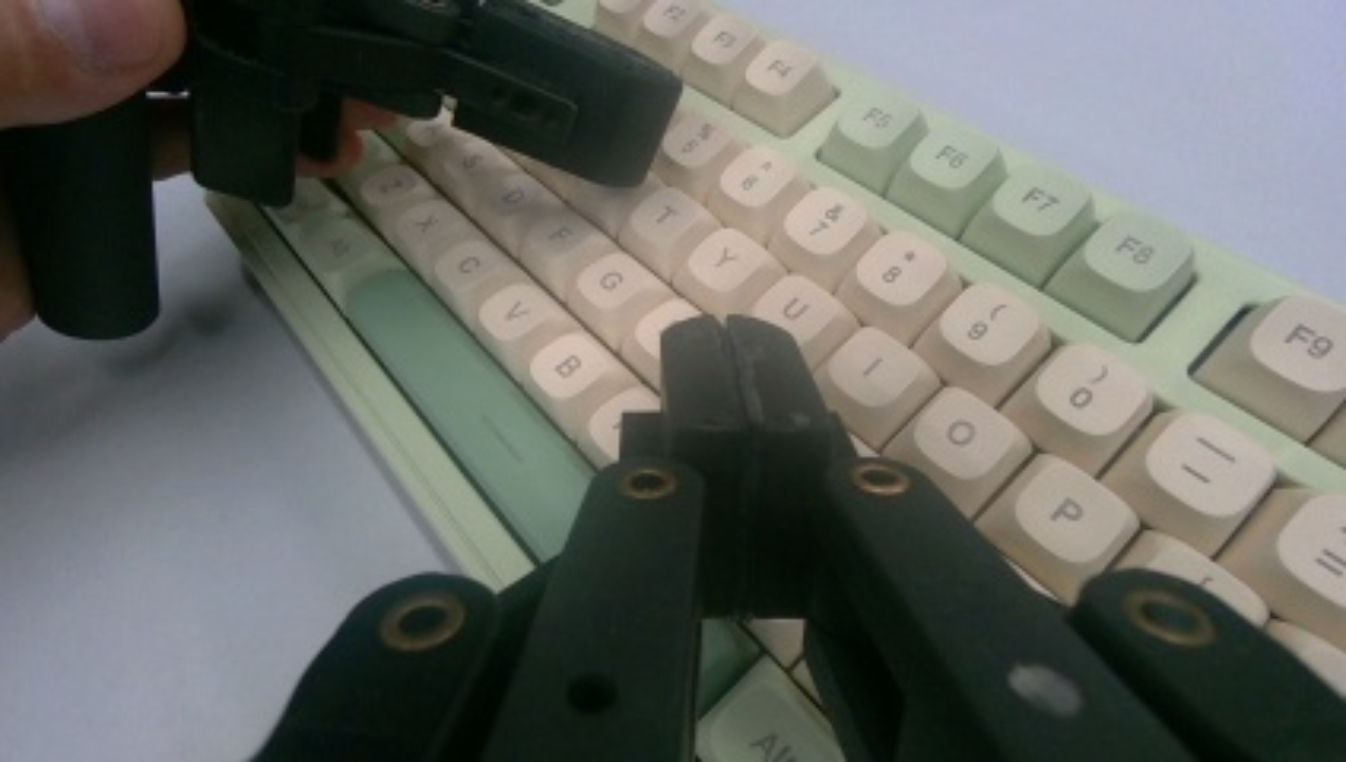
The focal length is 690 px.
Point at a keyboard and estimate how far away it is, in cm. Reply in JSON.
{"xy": [1017, 223], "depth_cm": 12.7}
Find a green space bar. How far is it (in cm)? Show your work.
Position in the image: (461, 395)
Edge pixels: (439, 433), (510, 376)
Apparent size = sqrt((510 - 439)^2 + (433 - 376)^2) = 91 px
True size ≈ 1.8 cm
Depth = focal length * true size / apparent size = 690 * 1.8 / 91 = 13.6 cm
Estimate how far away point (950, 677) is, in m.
0.048
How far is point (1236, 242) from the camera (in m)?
0.164
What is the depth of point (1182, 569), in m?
0.098
